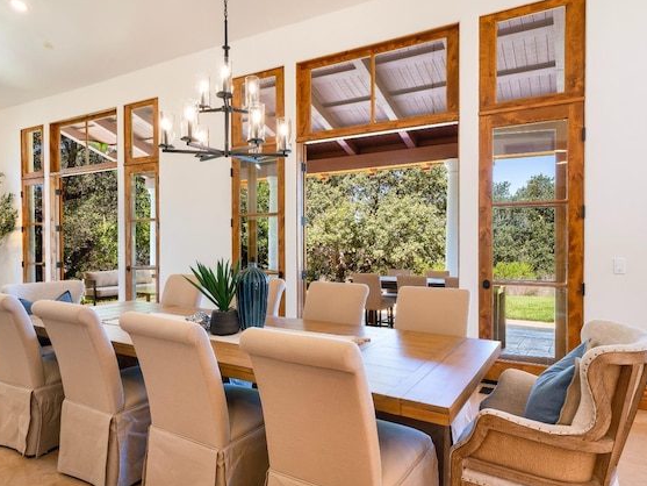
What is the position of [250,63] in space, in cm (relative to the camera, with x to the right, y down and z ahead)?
(-81, -199, 476)

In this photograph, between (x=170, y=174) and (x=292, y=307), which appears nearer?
(x=292, y=307)

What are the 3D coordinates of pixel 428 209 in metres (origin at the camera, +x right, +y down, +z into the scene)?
(2.37, -0.75, 9.77)

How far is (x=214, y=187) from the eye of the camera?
16.6ft

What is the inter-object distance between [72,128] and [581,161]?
674 cm

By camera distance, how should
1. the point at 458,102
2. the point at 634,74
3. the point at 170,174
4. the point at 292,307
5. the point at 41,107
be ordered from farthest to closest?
the point at 41,107 → the point at 170,174 → the point at 292,307 → the point at 458,102 → the point at 634,74

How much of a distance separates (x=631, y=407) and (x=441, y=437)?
2.74ft

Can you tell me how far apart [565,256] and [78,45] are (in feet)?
19.0

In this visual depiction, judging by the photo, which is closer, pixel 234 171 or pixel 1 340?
pixel 1 340

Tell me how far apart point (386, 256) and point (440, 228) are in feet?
4.48

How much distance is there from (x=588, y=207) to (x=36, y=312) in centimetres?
364

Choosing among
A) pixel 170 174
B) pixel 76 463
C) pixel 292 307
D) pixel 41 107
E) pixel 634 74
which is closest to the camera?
pixel 76 463

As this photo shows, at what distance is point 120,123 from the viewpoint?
18.9 ft

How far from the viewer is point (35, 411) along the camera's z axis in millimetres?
2457

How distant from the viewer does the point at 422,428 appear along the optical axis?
2.08m

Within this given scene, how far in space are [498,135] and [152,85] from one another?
13.9ft

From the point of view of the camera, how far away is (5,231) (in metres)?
7.13

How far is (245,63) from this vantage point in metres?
4.79

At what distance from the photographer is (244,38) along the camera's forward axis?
477cm

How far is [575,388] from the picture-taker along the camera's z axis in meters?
1.39

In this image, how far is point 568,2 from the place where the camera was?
10.8 ft

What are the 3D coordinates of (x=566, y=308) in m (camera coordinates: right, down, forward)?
(1.89, 0.51, 3.35)

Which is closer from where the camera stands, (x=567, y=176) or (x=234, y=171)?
(x=567, y=176)
